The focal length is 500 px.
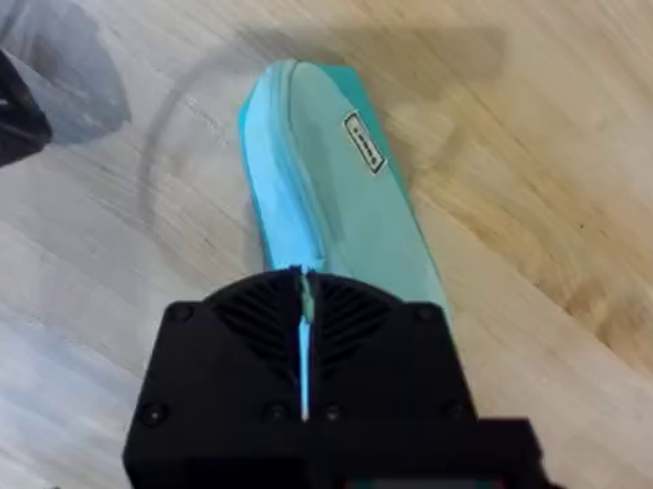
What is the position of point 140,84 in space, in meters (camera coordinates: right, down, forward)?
(-0.110, -0.095, 0.289)

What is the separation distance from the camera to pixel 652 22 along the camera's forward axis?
0.309 m

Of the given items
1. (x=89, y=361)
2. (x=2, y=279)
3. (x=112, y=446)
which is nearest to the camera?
(x=2, y=279)

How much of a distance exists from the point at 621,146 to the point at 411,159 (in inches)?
5.41

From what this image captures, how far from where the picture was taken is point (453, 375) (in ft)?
0.465

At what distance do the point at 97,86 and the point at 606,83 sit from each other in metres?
0.311

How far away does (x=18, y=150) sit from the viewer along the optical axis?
20.0cm

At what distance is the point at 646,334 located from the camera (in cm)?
38.1

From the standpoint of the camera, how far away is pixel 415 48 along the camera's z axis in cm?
29.9

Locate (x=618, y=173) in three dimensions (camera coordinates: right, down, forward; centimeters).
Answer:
(19.2, -4.7, 33.8)

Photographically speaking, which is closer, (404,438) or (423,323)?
(404,438)

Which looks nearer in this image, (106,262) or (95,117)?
(95,117)

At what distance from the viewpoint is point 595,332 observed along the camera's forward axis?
1.231ft

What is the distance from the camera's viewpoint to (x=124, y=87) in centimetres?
28.9

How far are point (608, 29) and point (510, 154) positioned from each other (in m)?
0.091

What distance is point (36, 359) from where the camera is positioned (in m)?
0.338

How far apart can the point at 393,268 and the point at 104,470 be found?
0.294 meters

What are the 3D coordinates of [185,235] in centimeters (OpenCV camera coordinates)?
(-9.2, -0.6, 32.1)

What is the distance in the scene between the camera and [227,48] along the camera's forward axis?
0.288m

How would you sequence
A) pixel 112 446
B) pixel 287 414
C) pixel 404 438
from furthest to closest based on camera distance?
pixel 112 446
pixel 287 414
pixel 404 438

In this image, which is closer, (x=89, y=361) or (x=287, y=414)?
(x=287, y=414)

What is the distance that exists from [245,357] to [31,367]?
0.271m

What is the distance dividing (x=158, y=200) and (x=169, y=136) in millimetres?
41
